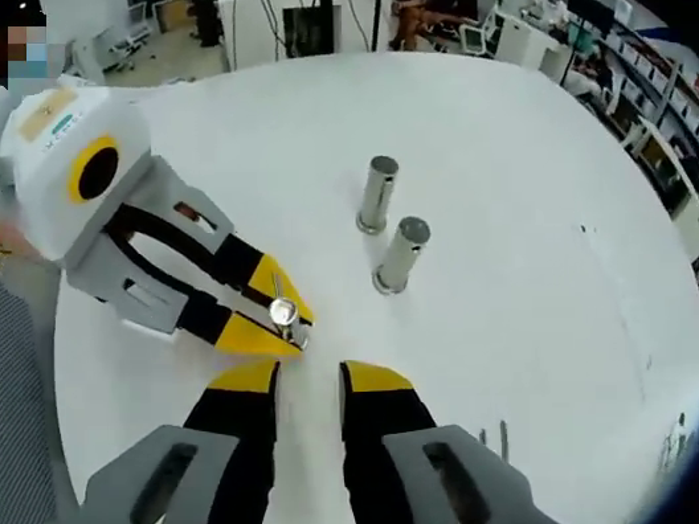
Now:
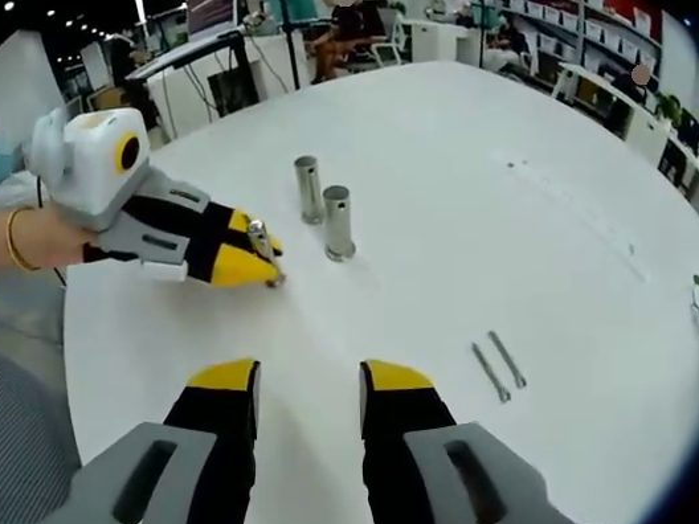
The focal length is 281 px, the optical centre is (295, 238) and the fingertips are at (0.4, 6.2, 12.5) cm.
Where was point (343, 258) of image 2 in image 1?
[390, 292]
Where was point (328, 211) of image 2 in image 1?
[397, 243]
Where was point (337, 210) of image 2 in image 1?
[410, 251]
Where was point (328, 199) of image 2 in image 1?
[405, 235]
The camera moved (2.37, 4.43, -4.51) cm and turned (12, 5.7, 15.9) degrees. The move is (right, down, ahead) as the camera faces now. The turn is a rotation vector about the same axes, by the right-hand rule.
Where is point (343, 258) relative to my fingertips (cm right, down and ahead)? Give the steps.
Same point in image 1: (390, 292)
Lens distortion: small
With the camera's turn undone = (390, 292) rotated by (-12, -5.7, -15.9) degrees = (384, 327)
Parallax in y = 327 - 258 = 69 px
Pixels from centre = 327 - 238 = 89 px
Depth = (focal length × move down - pixels from centre × move ahead) / parallax = (281 × 4.43 - 89 × (-4.51)) / 69 = (1244.83 - (-401.39)) / 69 = 1646.22 / 69 = 23.9 cm
Right of the camera = (x - centre x) × depth / focal length = (343 - 295) × 23.9 / 281 = 4.1 cm
Down from the camera = (y - centre y) × depth / focal length = (258 - 238) × 23.9 / 281 = 1.7 cm
From the fingertips = (right, down, depth) - fingertips = (4.1, 1.7, 23.9) - (0.4, 6.2, 12.5) = (3.7, -4.5, 11.4) cm
If I closed now, would that point be between the fingertips? no
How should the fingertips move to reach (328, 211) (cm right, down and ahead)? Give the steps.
Same point in image 1: (397, 243)
Lens distortion: small
With the camera's turn undone = (397, 243) rotated by (-12, -5.7, -15.9) degrees = (374, 277)
Parallax in y = 277 - 211 = 66 px
Pixels from centre = 277 - 238 = 39 px
Depth = (focal length × move down - pixels from centre × move ahead) / parallax = (281 × 4.43 - 39 × (-4.51)) / 66 = (1244.83 - (-175.89)) / 66 = 1420.72 / 66 = 21.5 cm
Right of the camera = (x - centre x) × depth / focal length = (328 - 295) × 21.5 / 281 = 2.5 cm
Down from the camera = (y - centre y) × depth / focal length = (211 - 238) × 21.5 / 281 = -2.1 cm
From the fingertips = (right, down, depth) - fingertips = (2.5, -2.1, 21.5) - (0.4, 6.2, 12.5) = (2.1, -8.3, 9.0) cm
If I closed now, would that point be between the fingertips? no
